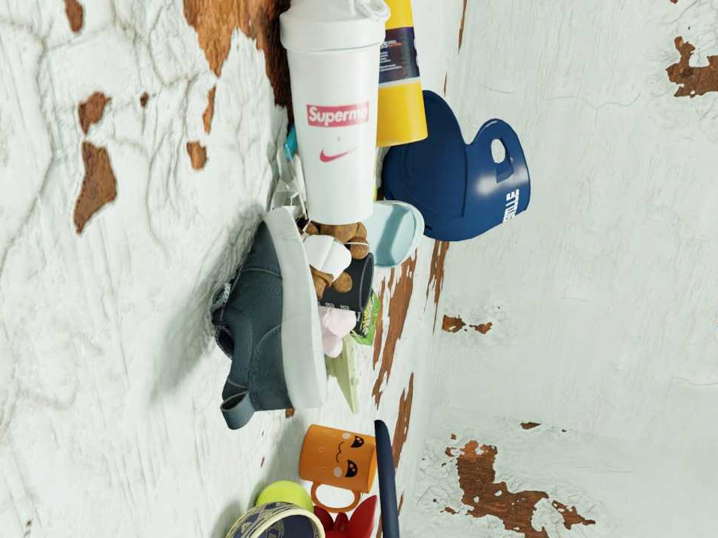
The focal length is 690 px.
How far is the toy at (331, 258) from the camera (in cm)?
74.7
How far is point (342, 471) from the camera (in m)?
0.909
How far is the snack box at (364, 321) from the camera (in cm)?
116.0
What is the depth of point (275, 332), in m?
0.528
